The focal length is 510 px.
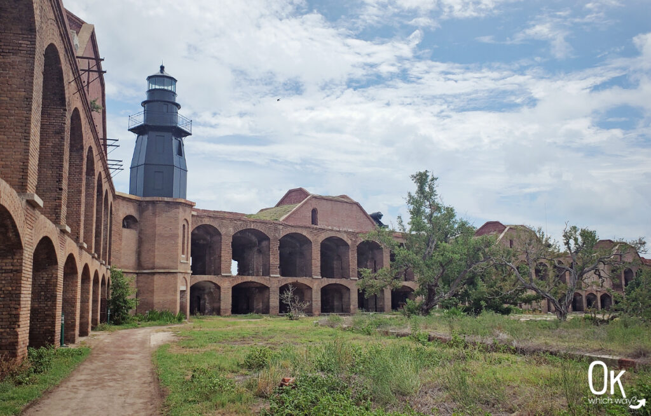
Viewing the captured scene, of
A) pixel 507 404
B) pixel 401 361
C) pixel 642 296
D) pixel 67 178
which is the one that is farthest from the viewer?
pixel 642 296

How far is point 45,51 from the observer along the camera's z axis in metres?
9.47

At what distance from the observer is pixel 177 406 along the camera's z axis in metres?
6.15

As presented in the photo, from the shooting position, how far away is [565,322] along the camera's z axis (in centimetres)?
1441

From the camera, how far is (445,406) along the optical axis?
5801 mm

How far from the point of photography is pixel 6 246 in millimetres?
7289

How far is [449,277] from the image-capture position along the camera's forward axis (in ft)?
74.6

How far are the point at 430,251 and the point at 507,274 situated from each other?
337cm

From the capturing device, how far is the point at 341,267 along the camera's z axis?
32.6m

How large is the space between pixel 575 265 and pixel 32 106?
16.2 meters

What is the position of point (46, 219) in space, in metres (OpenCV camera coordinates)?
(-4.79, 0.20, 8.74)

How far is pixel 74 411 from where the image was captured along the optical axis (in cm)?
609

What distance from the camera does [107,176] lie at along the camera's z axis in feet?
62.0

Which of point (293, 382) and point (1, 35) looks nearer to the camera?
point (293, 382)

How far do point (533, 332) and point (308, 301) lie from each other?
18.7 m

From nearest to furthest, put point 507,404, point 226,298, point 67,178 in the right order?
point 507,404
point 67,178
point 226,298

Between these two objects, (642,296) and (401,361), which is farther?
(642,296)

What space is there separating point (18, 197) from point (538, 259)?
1676 centimetres

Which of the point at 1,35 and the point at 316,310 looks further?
the point at 316,310

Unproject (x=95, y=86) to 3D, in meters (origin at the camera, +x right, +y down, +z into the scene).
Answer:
(-8.05, -4.24, 17.83)

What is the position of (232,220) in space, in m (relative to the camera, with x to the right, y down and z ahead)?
(-4.83, 0.63, 26.66)

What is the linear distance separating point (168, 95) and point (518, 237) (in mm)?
18495

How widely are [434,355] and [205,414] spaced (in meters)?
4.48
